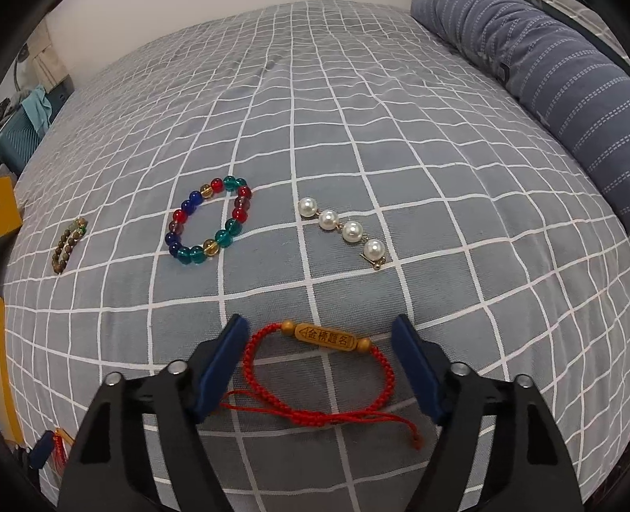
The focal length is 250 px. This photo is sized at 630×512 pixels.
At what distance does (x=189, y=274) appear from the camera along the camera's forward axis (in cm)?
13.3

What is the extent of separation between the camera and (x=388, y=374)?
101mm

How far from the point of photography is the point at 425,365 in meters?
0.073

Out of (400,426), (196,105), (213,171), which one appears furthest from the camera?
(196,105)

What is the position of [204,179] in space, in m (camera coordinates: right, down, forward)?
(-0.086, -0.060, 0.171)

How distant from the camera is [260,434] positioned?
0.093 m

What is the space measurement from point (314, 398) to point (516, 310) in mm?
130

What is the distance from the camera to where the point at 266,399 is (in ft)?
0.324

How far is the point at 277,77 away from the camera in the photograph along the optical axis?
0.283 meters

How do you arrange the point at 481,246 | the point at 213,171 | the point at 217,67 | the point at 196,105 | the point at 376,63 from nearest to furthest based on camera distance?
the point at 481,246 → the point at 213,171 → the point at 196,105 → the point at 376,63 → the point at 217,67

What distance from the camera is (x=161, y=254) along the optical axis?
140 millimetres

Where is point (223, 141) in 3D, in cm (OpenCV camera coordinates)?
(-8.5, -10.6, 19.8)

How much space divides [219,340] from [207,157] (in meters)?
0.165

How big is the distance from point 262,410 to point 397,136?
223mm

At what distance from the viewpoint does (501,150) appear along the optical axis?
18.1 cm

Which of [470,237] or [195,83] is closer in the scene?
[470,237]

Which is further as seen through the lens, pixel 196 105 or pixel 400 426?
pixel 196 105

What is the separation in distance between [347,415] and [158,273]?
0.136 m

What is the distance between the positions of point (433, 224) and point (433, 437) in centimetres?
12.4

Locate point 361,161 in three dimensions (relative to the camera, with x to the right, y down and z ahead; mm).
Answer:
(34, -71, 172)

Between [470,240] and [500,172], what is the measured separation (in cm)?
9.7

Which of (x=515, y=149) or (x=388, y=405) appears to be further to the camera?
(x=515, y=149)

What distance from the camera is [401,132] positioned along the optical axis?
193mm
